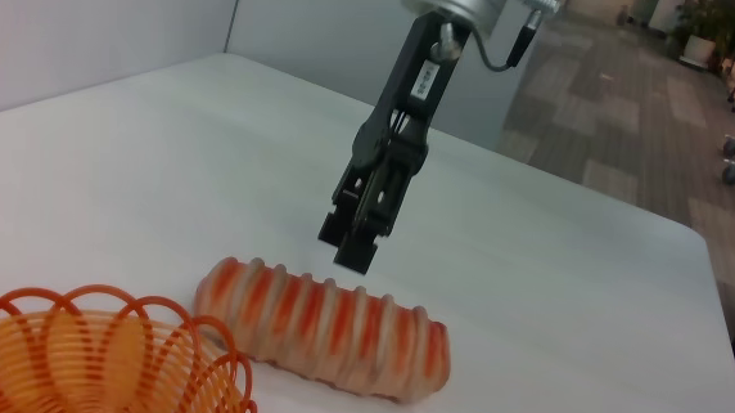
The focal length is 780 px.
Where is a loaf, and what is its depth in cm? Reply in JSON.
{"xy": [354, 341], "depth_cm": 40.1}
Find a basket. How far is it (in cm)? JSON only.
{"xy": [66, 369], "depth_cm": 34.4}
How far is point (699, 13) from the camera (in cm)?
544.2
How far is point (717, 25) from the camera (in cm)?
542.0
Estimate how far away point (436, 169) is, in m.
0.76
